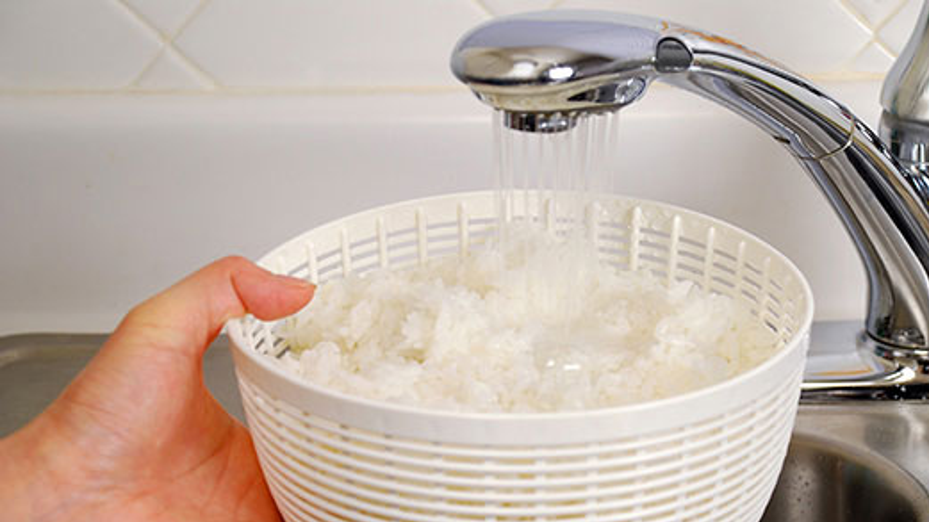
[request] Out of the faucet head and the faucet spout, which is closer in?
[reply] the faucet head
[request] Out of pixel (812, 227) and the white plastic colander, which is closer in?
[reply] the white plastic colander
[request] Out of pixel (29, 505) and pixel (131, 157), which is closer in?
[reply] pixel (29, 505)
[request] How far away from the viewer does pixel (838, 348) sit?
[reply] 881 mm
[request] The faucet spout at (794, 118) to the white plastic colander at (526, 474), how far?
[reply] 242 mm
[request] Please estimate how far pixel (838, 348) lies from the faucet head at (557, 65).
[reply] 314 mm
